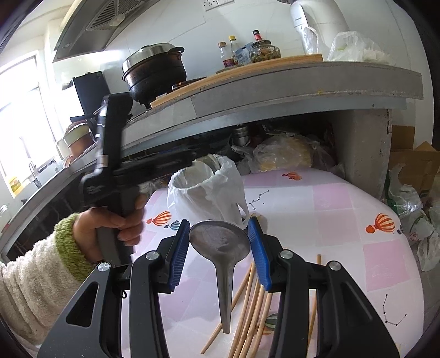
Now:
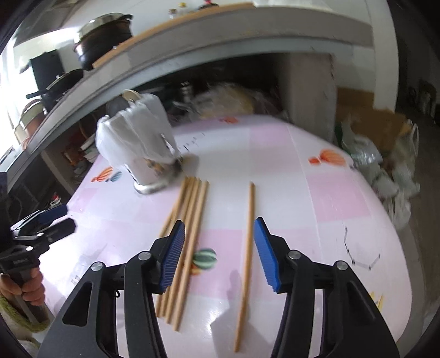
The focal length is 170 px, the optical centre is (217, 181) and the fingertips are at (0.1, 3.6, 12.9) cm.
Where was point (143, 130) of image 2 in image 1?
[223, 202]
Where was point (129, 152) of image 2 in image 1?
[204, 219]
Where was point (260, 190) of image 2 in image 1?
[325, 259]
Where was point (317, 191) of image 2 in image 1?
[370, 260]
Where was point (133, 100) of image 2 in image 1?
[208, 164]
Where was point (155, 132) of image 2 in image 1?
[233, 201]
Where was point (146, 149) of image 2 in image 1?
[224, 219]
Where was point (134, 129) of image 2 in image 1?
[215, 201]
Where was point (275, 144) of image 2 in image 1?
[338, 209]
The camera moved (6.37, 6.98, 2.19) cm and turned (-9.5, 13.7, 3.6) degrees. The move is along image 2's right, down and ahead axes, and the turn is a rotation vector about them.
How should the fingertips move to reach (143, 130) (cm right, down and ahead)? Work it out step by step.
Match in image 1: (223, 202)
Lens distortion: too large to triangulate
Estimated depth ≈ 23.9 cm
Right of the camera ≈ -11.8 cm
Down from the camera ≈ -8.0 cm
Offset = (right, down, depth) - fingertips = (-11.8, -8.0, 23.9) - (0.1, 3.6, 12.9) = (-11.9, -11.6, 11.0) cm
Between the fingers? no
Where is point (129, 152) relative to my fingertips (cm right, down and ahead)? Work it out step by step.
Match in image 1: (204, 219)
Lens distortion: too large to triangulate
Estimated depth ≈ 24.7 cm
Right of the camera ≈ -14.5 cm
Down from the camera ≈ -4.8 cm
Offset = (right, down, depth) - fingertips = (-14.5, -4.8, 24.7) - (0.1, 3.6, 12.9) = (-14.6, -8.4, 11.8) cm
Between the fingers? no
